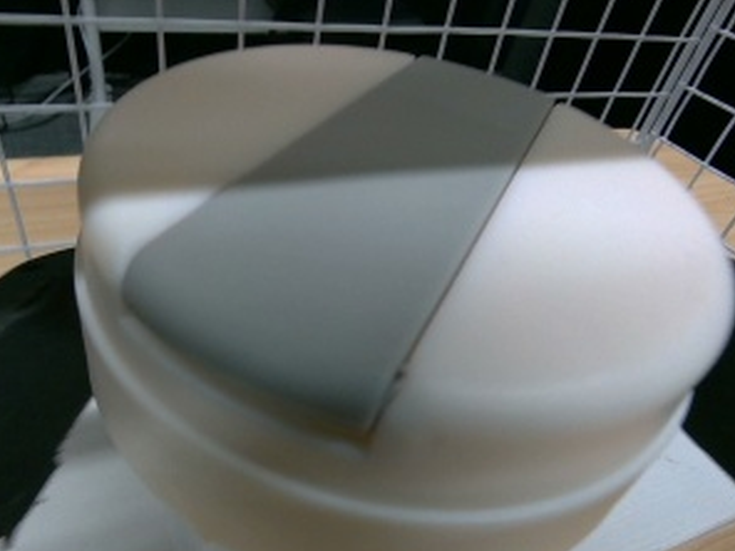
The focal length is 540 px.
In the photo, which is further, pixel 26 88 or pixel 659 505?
pixel 26 88

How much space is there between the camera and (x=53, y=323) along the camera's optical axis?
6.6cm

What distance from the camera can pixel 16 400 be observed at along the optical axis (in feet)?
0.196

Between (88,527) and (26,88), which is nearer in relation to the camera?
(88,527)

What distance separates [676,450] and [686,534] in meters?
0.032

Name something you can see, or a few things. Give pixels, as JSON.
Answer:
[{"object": "white round cup", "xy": [403, 318]}]

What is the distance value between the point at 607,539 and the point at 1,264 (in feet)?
0.796

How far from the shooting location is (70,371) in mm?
70

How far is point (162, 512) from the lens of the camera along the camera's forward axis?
142mm

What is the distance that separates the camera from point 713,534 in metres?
0.189

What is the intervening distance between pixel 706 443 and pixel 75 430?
15.6 cm

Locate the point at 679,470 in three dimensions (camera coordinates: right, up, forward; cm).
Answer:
(10.5, -6.6, 18.7)

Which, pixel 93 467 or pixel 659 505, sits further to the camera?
pixel 659 505

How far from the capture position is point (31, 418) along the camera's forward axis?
0.062 metres

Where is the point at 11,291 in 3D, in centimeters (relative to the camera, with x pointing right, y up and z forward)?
(-4.6, -0.2, 6.6)

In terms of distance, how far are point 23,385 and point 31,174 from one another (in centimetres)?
25.8

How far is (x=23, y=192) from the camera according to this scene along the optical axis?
25.5 centimetres

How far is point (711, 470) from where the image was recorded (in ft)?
0.625
